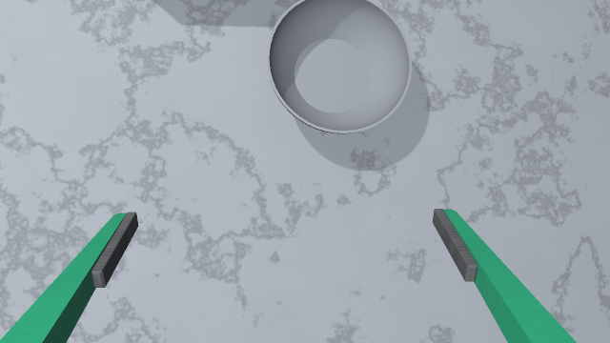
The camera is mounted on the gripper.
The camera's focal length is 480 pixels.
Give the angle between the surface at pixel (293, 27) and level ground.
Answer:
57°
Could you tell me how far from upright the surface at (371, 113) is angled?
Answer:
37°
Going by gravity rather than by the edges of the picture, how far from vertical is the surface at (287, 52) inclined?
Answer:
43°
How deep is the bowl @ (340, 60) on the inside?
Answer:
26 millimetres
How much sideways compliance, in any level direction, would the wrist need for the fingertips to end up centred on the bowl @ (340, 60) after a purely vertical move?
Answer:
102 millimetres
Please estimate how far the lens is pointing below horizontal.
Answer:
80°
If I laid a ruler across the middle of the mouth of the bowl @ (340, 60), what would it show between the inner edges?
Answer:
81 millimetres
